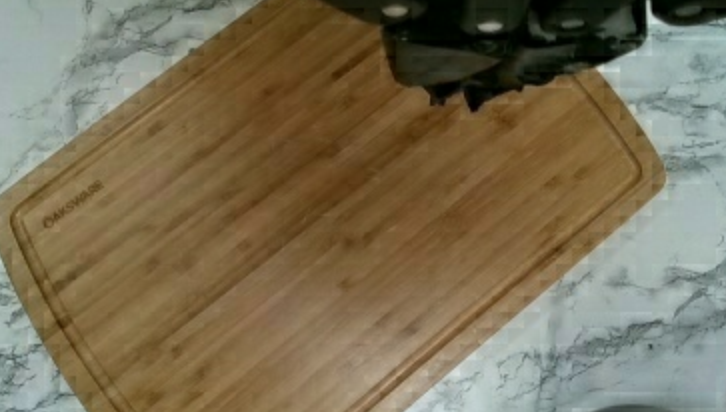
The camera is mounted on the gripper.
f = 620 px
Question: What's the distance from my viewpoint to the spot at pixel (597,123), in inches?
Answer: Approx. 17.5 inches

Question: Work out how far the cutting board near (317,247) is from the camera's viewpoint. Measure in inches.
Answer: Approx. 16.9 inches

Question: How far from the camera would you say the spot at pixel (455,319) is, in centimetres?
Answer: Approx. 42.2 centimetres

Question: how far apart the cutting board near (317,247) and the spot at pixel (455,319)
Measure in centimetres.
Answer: Approx. 10.7 centimetres

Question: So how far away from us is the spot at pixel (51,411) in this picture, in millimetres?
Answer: Approx. 410 millimetres

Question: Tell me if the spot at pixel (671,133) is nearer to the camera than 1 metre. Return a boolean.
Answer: True

